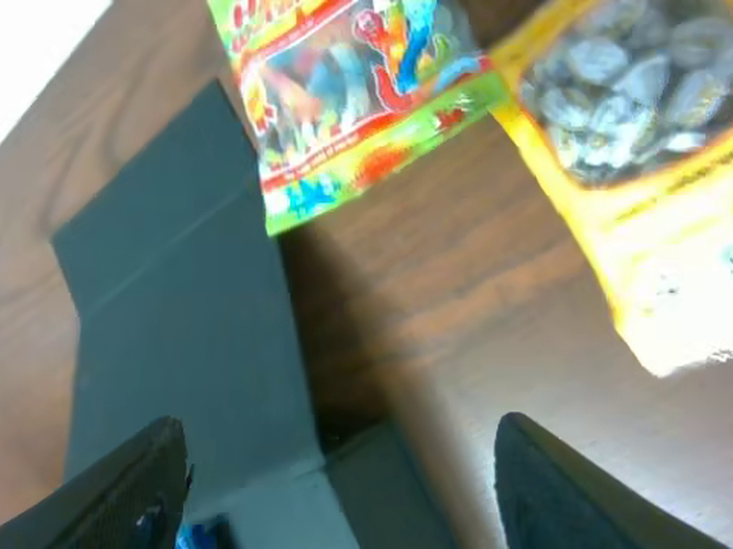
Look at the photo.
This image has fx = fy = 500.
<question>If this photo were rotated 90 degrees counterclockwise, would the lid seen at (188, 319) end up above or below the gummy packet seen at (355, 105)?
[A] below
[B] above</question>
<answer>[A] below</answer>
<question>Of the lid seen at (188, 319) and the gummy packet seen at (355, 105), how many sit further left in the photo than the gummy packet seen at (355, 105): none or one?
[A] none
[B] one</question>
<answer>[B] one</answer>
